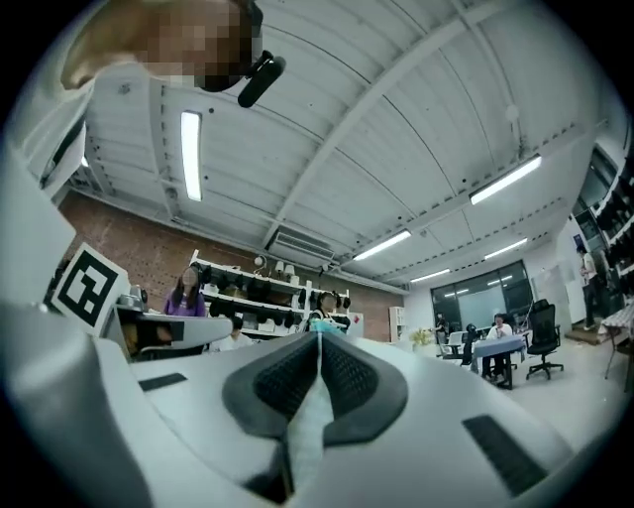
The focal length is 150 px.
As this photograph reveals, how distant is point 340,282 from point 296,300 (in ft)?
5.684

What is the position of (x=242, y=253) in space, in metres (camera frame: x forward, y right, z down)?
(2.930, -1.608, -0.104)

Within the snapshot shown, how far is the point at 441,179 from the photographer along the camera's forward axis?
156.7 centimetres

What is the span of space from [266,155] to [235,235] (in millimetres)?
2078

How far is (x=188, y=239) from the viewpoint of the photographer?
2396mm

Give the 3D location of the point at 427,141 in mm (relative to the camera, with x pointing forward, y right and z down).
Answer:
(1192, 1193, -1293)

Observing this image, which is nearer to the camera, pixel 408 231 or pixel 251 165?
pixel 251 165

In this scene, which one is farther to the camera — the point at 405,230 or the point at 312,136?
the point at 405,230

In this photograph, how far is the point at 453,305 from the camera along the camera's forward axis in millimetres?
3794

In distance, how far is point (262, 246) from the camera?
3121 mm

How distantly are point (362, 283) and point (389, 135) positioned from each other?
3628 millimetres

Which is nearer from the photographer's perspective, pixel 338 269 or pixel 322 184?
pixel 322 184

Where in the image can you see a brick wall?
[118, 233]

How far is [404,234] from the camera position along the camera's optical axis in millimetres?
2139

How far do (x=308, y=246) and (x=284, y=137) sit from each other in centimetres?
195.0

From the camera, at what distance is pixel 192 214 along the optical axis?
8.160ft

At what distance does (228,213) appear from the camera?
8.221 feet

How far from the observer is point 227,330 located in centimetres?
15.2
